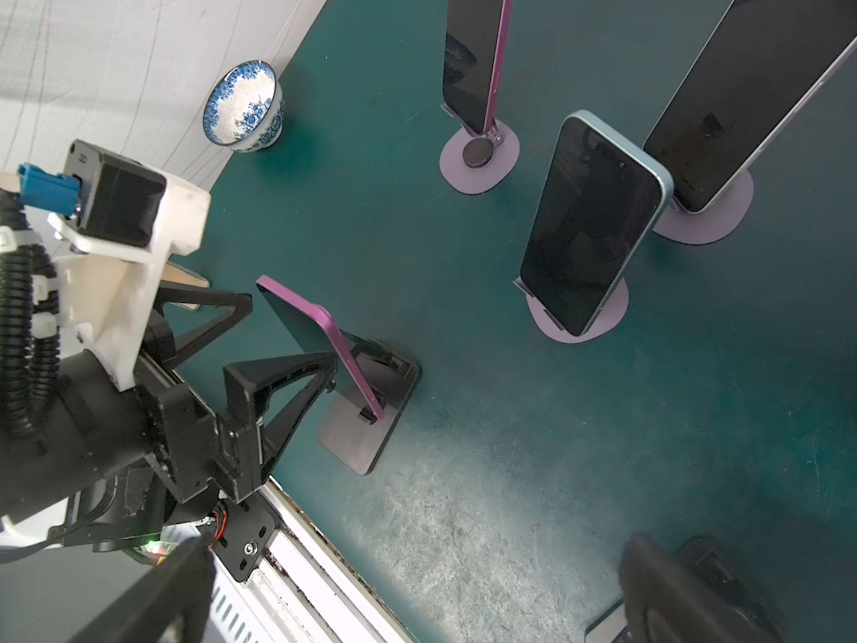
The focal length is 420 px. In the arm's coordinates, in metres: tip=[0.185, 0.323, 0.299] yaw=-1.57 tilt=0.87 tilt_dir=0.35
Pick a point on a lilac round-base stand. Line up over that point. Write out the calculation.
Lilac round-base stand: pixel (691, 229)
Going straight down, the gripper lands at: (544, 506)
Error right in the image ≈ 0.141 m
Error up in the image ≈ 0.210 m
Image right, in the arm's axes = (cos(yaw), sin(yaw)) = (cos(-1.57), sin(-1.57)) = (0.001, -1.000)
Image up, in the arm's axes = (-sin(yaw), cos(yaw)) = (1.000, 0.001)
Move = error right × image right + error up × image up = 0.141 × (0.001, -1.000) + 0.210 × (1.000, 0.001) = (0.210, -0.141) m
Target = tip + move = (0.185, 0.323) + (0.210, -0.141) = (0.395, 0.182) m
Distance to move = √(0.210² + (-0.141)²) = 0.253 m
Lined up to begin with (within 0.02 m)? 0.253 ≥ 0.02, so no
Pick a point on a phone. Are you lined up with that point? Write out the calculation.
Phone: pixel (803, 12)
Going straight down, the gripper lands at: (544, 506)
Error right in the image ≈ 0.172 m
Error up in the image ≈ 0.240 m
Image right, in the arm's axes = (cos(yaw), sin(yaw)) = (cos(-1.57), sin(-1.57)) = (0.001, -1.000)
Image up, in the arm's axes = (-sin(yaw), cos(yaw)) = (1.000, 0.001)
Move = error right × image right + error up × image up = 0.172 × (0.001, -1.000) + 0.240 × (1.000, 0.001) = (0.240, -0.172) m
Target = tip + move = (0.185, 0.323) + (0.240, -0.172) = (0.425, 0.151) m
Distance to move = √(0.240² + (-0.172)²) = 0.295 m
Lined up (within 0.02 m)? 0.295 ≥ 0.02, so no
